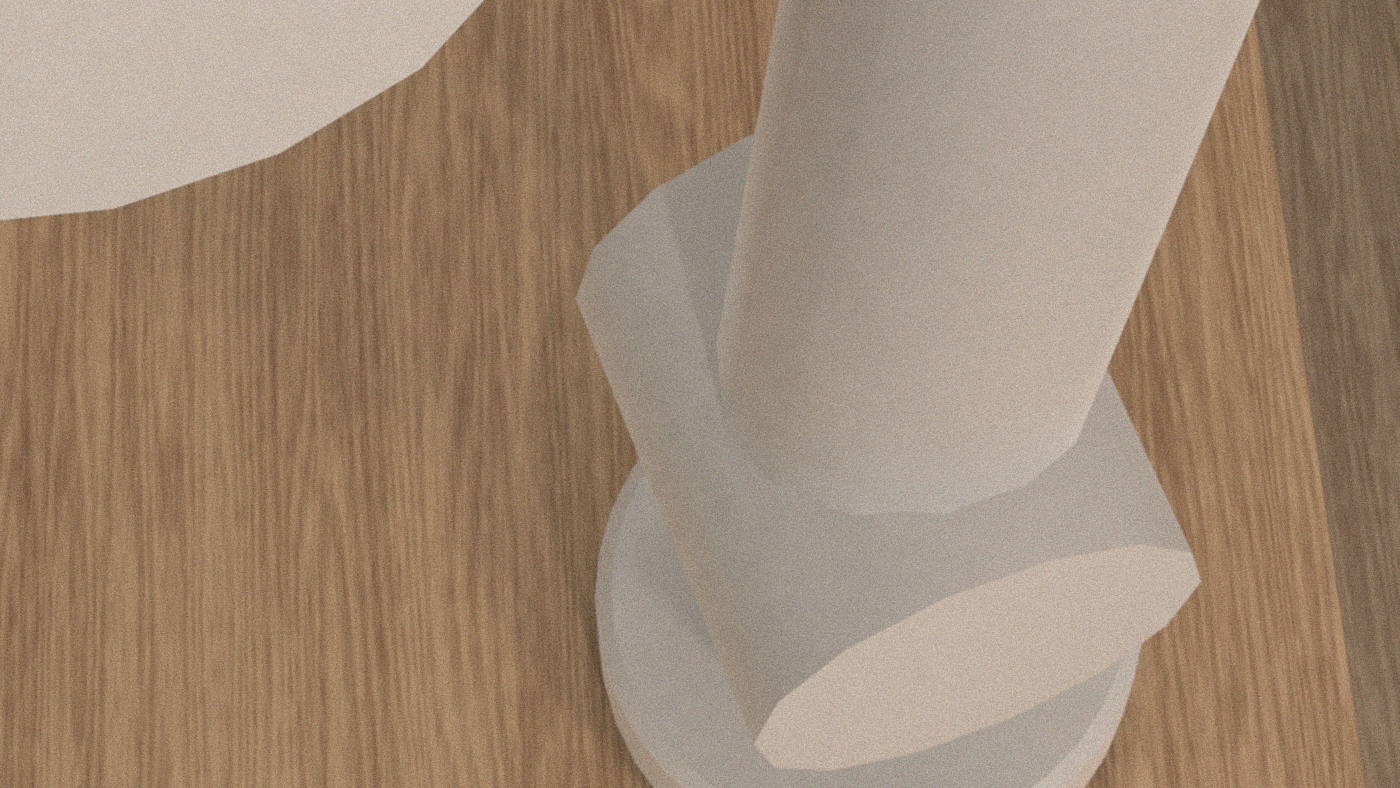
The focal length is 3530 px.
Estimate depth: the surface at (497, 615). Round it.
~87 cm.

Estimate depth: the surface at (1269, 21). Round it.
~201 cm.

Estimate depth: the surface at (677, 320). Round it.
~72 cm.

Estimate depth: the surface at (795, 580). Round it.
~70 cm.

